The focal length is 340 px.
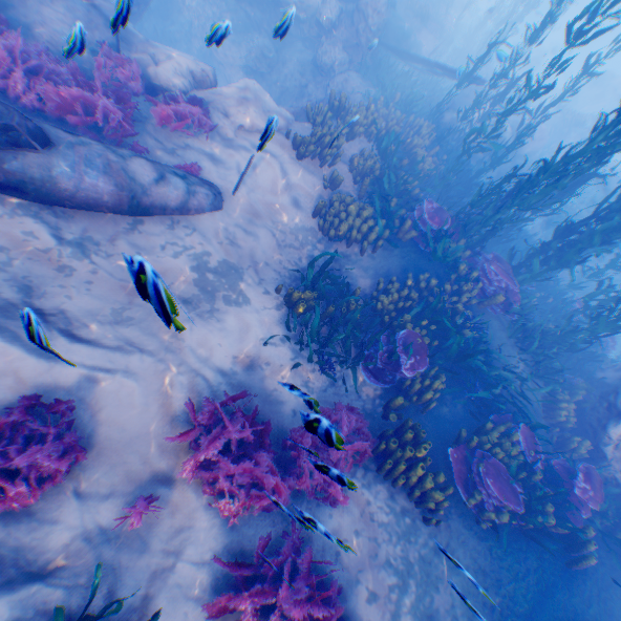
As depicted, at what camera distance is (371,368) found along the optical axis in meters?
6.95

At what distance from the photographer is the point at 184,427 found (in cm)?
504

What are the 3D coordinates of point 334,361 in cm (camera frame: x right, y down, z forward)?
(47, 100, 652)

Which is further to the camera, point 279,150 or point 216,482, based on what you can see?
point 279,150

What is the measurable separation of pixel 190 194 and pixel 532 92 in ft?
28.9

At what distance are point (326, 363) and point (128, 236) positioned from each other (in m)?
4.32

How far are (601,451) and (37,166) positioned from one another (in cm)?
1276

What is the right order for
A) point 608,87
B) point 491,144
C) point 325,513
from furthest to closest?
point 608,87 → point 491,144 → point 325,513

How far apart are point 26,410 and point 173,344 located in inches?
78.1

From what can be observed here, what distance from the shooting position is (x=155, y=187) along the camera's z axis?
20.8 feet

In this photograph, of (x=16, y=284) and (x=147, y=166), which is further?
(x=147, y=166)

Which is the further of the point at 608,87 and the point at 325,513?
the point at 608,87

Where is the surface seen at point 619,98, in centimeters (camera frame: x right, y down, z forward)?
(2569, -1761, 2773)

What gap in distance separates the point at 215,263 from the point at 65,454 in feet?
12.7

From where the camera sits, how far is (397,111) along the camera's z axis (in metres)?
12.3

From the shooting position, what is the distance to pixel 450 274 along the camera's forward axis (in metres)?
8.30

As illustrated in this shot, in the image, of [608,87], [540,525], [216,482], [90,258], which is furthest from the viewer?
[608,87]

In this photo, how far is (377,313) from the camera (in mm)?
7558

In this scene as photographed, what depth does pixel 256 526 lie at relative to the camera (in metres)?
4.74

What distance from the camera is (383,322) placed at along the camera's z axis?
753cm

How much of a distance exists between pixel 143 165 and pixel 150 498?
18.1 ft

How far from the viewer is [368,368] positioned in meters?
6.84

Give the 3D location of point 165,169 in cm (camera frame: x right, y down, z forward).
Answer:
(-279, -270, 659)
